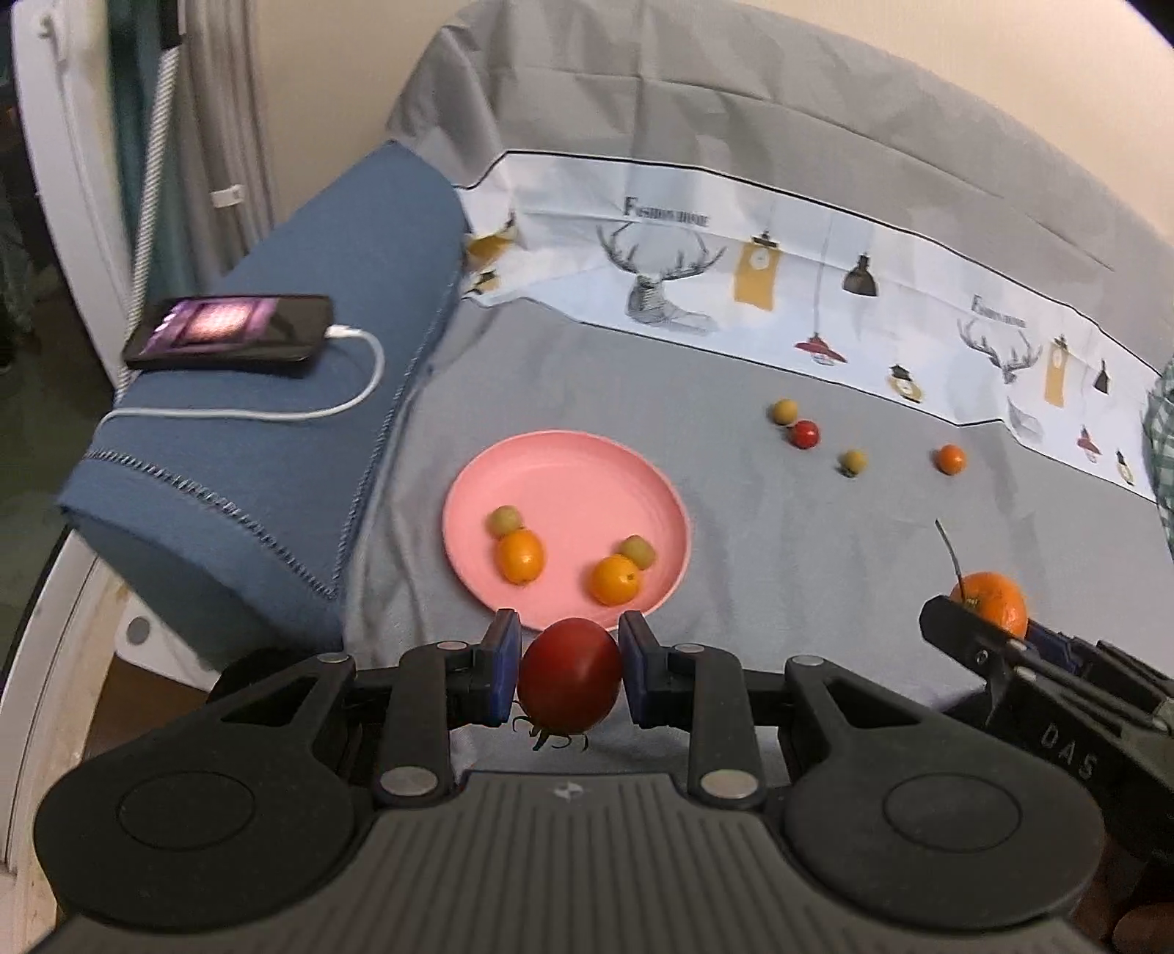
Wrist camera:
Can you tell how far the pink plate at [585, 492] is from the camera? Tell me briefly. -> Its depth is about 47.8 cm.
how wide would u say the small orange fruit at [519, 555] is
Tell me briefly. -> Just about 3.7 cm.
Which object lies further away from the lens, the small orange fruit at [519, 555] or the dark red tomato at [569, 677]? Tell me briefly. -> The small orange fruit is the farther one.
